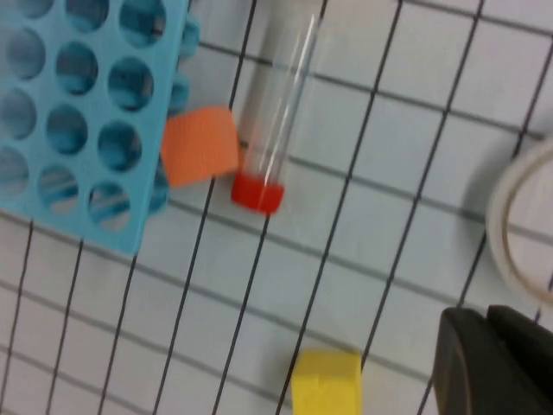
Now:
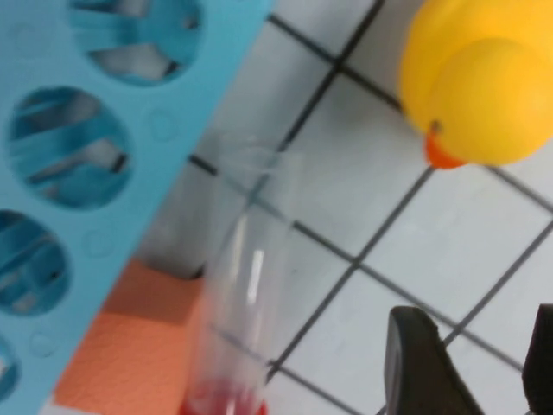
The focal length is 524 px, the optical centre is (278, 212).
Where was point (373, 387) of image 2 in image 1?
[343, 148]
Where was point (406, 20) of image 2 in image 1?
out of view
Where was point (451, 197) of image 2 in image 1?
[343, 16]
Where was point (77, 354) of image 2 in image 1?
[168, 139]
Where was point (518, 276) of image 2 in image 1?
[396, 46]
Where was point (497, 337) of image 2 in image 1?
[400, 88]
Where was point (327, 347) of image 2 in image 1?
[309, 132]
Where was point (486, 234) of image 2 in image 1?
[369, 29]
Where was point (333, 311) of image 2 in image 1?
[305, 108]
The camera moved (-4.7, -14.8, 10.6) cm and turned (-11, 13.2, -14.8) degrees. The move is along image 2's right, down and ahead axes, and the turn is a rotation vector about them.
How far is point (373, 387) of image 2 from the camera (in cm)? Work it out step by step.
In image 1: (343, 148)
Lens distortion: small
With the camera's turn undone = (343, 148) rotated by (11, -13.2, 14.8) degrees = (251, 47)
Disparity in y = 47 − 387 = -340 px
Pixels from centre = 47 − 212 = -165 px
Depth = (focal length × move down − pixels from centre × move ahead) / disparity = (524 × (-14.8) − (-165) × 10.6) / (-340) = (-7755.2 − (-1749)) / (-340) = -6006.2 / (-340) = 17.7 cm
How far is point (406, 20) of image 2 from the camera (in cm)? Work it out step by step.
In image 1: out of view, so can't triangulate
Depth by eye ≈ 14.4 cm
